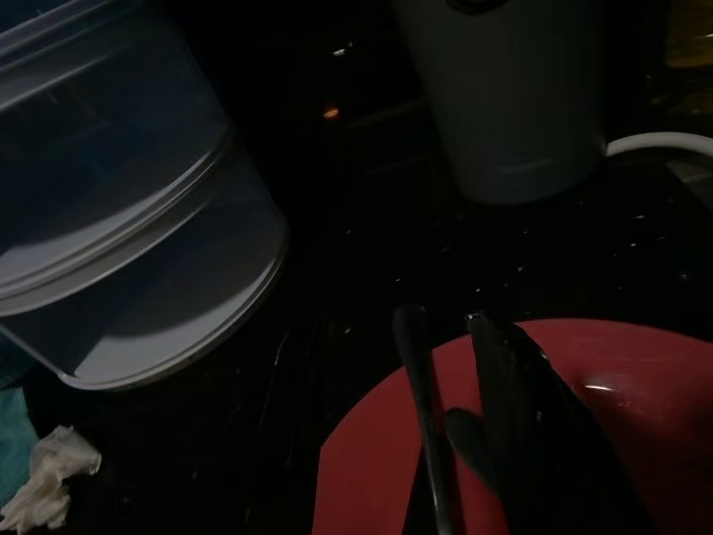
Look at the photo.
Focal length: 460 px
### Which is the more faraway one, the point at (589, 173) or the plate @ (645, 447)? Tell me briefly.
The point at (589, 173) is deeper.

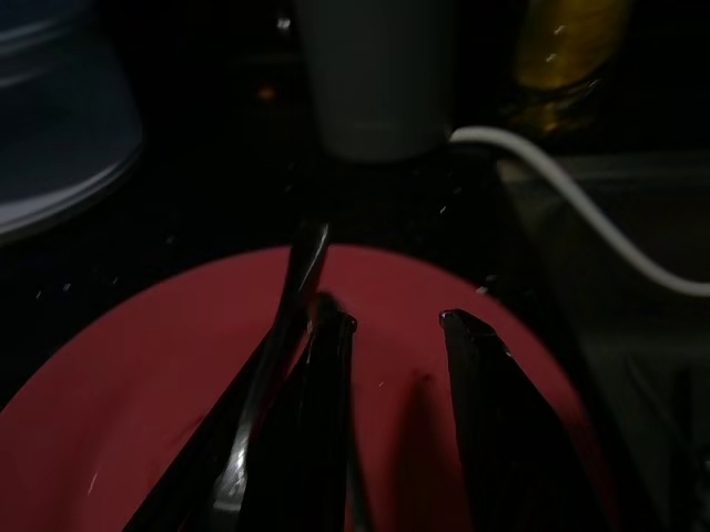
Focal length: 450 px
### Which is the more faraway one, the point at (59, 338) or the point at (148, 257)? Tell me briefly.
The point at (148, 257) is deeper.

